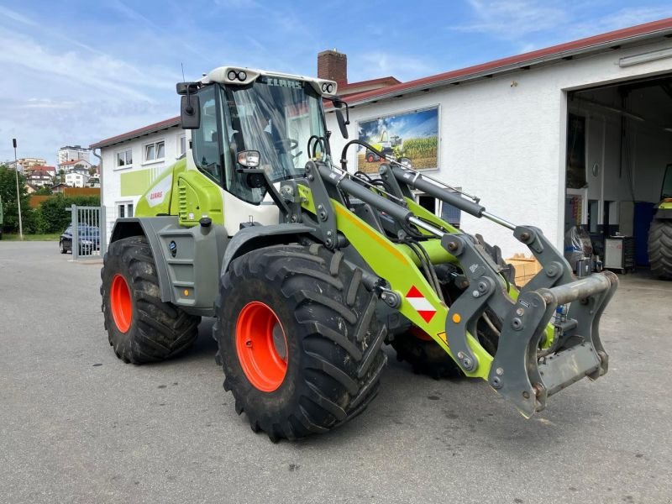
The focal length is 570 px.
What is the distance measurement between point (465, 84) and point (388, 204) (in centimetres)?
910

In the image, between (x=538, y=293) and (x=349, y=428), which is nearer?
(x=538, y=293)

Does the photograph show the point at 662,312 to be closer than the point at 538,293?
No

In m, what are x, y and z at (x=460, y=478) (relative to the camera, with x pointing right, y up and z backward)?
(0.72, -1.30, -3.27)

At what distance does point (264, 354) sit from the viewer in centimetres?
416

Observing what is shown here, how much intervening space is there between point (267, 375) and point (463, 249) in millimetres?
1661

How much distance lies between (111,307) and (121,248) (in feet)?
2.40

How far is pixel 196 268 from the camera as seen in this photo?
190 inches

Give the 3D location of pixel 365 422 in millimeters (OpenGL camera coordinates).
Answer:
(215, -1224, -4082)

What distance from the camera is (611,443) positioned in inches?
148

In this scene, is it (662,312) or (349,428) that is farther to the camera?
(662,312)

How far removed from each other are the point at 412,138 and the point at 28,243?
30341 mm

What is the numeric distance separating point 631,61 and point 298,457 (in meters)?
9.09

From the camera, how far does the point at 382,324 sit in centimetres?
375

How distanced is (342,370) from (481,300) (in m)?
0.93

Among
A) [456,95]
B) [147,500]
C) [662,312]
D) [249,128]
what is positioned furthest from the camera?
[456,95]

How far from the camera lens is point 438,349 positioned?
509 cm

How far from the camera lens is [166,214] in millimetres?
5785

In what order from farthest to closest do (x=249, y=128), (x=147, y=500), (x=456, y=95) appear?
(x=456, y=95) → (x=249, y=128) → (x=147, y=500)

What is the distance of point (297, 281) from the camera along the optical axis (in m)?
3.57

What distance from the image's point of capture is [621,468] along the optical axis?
11.2 feet

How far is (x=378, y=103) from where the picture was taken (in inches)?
549

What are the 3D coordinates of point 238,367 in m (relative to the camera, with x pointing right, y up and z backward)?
(-0.70, -0.82, -4.05)
